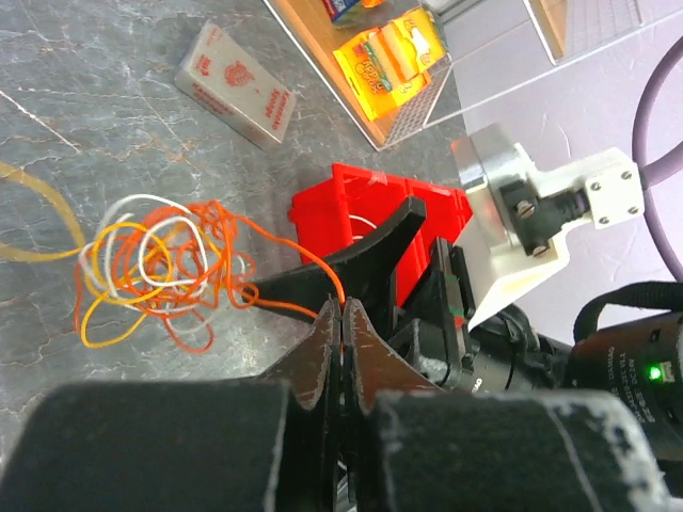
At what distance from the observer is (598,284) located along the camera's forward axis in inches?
29.14

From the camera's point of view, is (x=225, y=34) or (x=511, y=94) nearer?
(x=225, y=34)

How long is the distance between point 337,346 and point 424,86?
605 mm

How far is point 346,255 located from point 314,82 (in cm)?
35.8

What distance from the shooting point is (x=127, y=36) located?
354 mm

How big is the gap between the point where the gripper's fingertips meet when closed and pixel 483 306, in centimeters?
6.1

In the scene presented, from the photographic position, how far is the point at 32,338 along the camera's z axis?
0.874ft

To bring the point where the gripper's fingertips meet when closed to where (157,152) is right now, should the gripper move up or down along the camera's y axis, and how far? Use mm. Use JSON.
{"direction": "up", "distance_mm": 109}

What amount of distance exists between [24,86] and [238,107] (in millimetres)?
162

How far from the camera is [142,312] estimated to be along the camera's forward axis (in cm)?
31.3

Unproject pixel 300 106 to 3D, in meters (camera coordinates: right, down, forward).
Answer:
(-0.057, -0.179, 0.495)

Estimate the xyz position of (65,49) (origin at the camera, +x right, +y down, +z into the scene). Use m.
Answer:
(-0.215, -0.158, 0.315)

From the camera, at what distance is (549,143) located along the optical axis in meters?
0.784

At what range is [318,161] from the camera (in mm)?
500

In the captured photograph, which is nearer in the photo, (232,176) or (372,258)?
(372,258)

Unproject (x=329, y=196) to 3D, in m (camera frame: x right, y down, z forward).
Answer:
(-0.019, -0.059, 0.411)

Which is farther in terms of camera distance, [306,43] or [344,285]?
[306,43]

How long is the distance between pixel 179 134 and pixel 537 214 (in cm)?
32.7

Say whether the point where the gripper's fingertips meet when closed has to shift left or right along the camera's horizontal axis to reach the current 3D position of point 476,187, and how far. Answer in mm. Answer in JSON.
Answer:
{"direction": "right", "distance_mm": 48}

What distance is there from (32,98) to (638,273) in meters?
0.835

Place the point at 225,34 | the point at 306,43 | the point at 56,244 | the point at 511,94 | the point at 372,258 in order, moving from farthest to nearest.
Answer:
the point at 511,94, the point at 306,43, the point at 225,34, the point at 56,244, the point at 372,258

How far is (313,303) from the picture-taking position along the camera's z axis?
25.6cm

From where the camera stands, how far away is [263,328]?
1.302 feet

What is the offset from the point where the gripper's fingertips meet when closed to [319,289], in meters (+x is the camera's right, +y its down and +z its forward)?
(-0.015, 0.000, 0.100)

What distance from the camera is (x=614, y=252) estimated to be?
2.370 feet

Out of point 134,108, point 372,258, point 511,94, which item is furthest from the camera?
point 511,94

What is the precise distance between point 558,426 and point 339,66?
1.898ft
